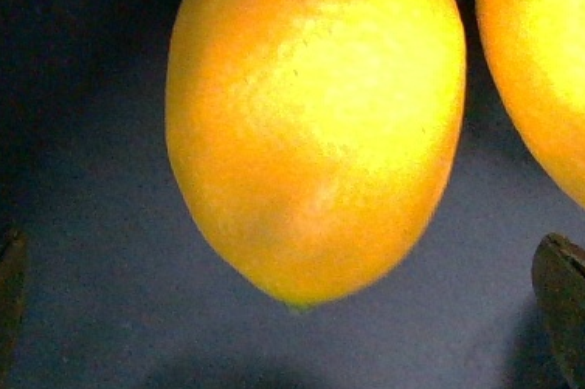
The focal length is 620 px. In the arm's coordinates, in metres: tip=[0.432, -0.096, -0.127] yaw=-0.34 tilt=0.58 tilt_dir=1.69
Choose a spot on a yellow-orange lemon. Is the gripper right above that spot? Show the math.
Yellow-orange lemon: pixel (314, 92)
Where the gripper would land: (287, 241)
Offset right in the image ≈ 0.004 m
Offset up in the image ≈ 0.027 m
Image right, in the arm's axes = (cos(yaw), sin(yaw)) = (cos(-0.34), sin(-0.34)) = (0.943, -0.333)
Image up, in the arm's axes = (-sin(yaw), cos(yaw)) = (0.333, 0.943)
Move = offset right × image right + offset up × image up = 0.004 × (0.943, -0.333) + 0.027 × (0.333, 0.943) = (0.013, 0.024) m
Target = tip + move = (0.432, -0.096) + (0.013, 0.024) = (0.445, -0.072) m
Distance to move = √(0.013² + 0.024²) = 0.027 m
Lined up (within 0.02 m)? 0.027 ≥ 0.02, so no
